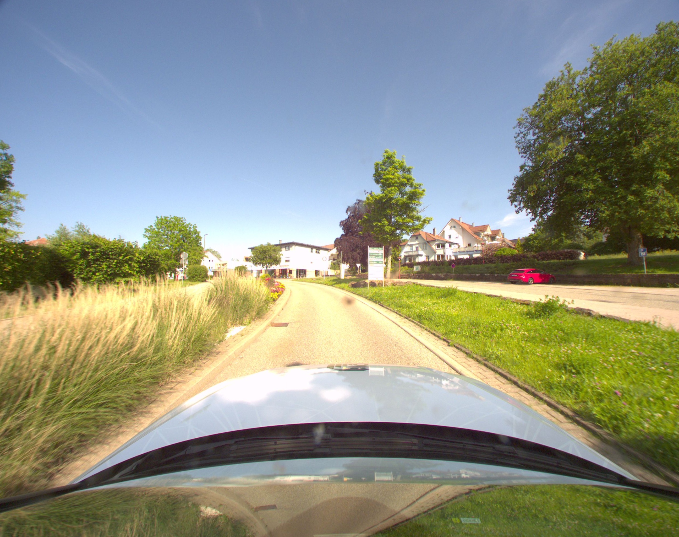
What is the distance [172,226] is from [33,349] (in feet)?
158

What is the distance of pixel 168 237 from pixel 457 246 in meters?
58.0

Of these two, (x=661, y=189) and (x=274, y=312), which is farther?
(x=661, y=189)

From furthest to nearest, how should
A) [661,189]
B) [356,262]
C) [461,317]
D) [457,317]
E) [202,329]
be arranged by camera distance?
[356,262]
[661,189]
[461,317]
[457,317]
[202,329]

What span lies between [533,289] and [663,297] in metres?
6.07

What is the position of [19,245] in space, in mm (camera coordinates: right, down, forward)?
(-11806, -772, 9243)

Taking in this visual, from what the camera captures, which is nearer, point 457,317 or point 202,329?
point 202,329

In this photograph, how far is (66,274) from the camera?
42.9 feet

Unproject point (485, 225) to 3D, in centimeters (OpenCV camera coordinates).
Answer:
(3882, -1119, 6969)

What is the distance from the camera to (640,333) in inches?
161

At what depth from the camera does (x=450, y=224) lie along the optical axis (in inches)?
2852

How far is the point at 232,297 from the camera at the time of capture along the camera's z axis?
243 inches

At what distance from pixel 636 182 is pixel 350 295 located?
901 inches

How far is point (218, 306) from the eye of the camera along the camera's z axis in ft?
15.2

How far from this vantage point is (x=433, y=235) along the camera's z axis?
63978 millimetres

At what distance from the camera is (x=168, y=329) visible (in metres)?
3.33

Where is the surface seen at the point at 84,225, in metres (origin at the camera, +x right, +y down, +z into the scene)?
(-21.91, -3.41, 21.40)

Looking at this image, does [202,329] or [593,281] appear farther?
[593,281]

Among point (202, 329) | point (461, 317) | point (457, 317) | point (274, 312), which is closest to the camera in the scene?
point (202, 329)

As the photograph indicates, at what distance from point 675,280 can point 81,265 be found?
34991 millimetres

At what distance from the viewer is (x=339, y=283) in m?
24.1

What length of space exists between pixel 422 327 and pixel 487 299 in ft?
11.6

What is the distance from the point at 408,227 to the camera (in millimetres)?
19002
